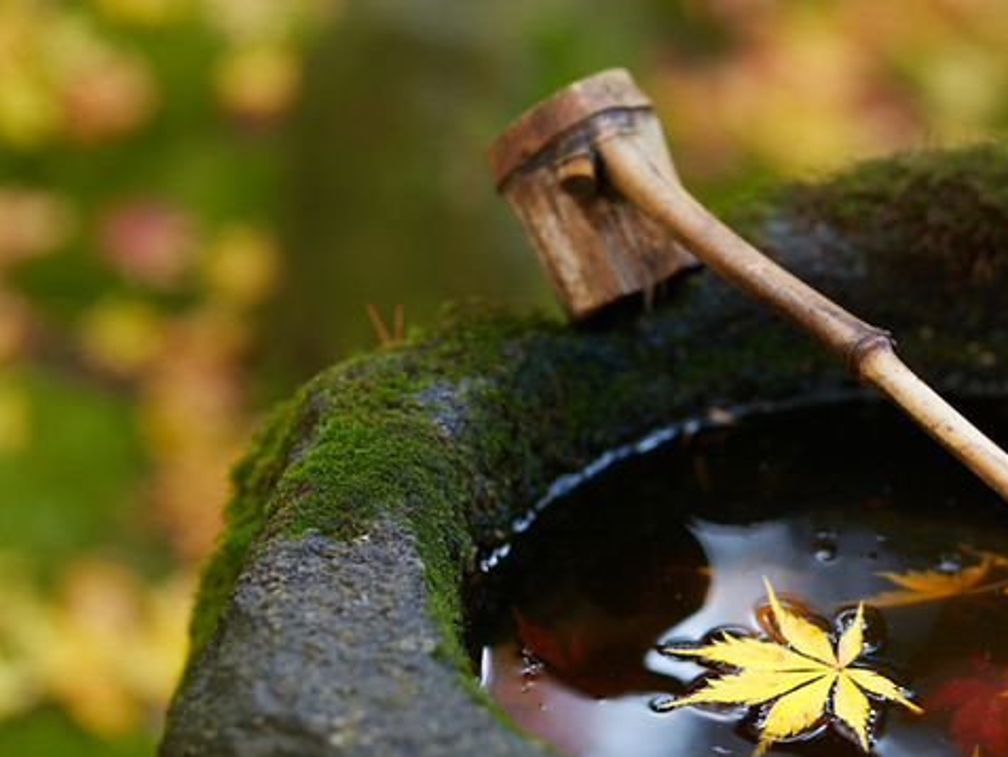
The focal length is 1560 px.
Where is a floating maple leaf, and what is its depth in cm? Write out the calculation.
Location: (793, 677)
Edge pixels: (662, 650), (920, 709)
Size in pixels = sqrt((920 - 662)**2 + (709 - 650)**2) = 265 px
Physical size ~ 6.4 cm
Distance = focal length * physical size / size in pixels = 1560 * 6.4 / 265 = 37.7 cm
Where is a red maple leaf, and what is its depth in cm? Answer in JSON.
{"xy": [1002, 711], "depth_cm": 37.1}
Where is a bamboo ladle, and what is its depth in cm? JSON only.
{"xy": [658, 233], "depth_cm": 45.0}
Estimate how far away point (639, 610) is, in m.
0.404
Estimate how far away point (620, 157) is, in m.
0.433
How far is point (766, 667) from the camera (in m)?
0.378
